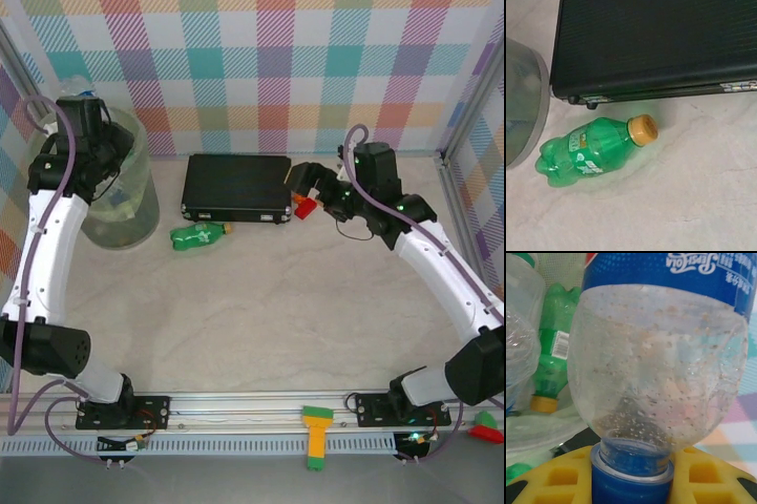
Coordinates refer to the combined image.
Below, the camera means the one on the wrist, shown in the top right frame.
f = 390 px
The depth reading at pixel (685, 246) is 39.8 cm.
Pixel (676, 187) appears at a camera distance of 41.6 cm.
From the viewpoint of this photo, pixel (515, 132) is 53.1 cm away.
